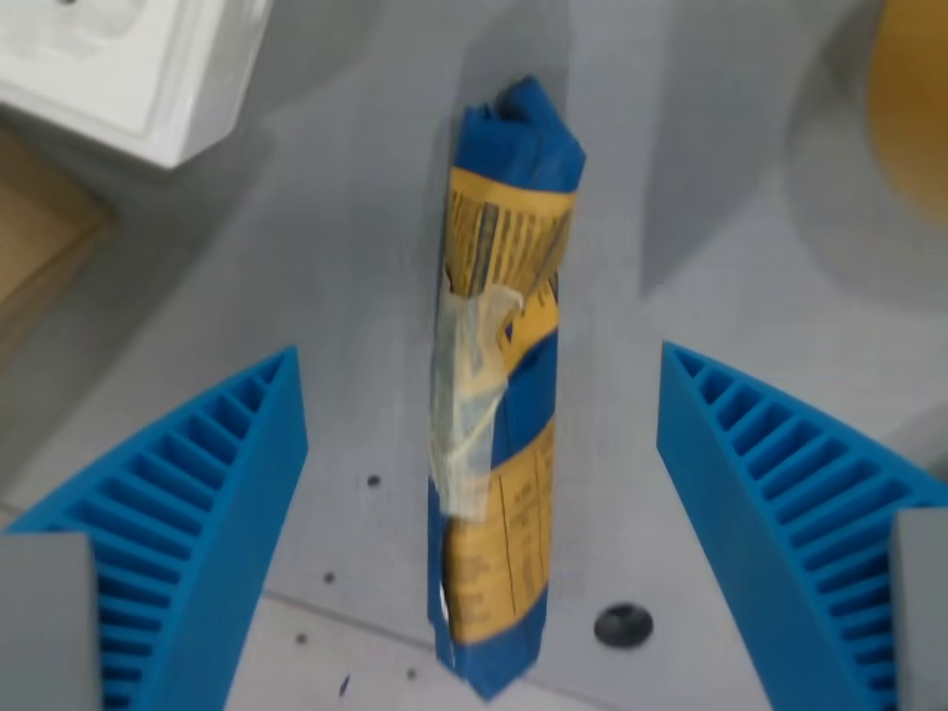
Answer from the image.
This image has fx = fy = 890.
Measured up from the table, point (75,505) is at 129 millimetres.
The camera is 215 millimetres above the table.
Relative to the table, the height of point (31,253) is 42 millimetres.
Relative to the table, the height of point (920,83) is 24 millimetres.
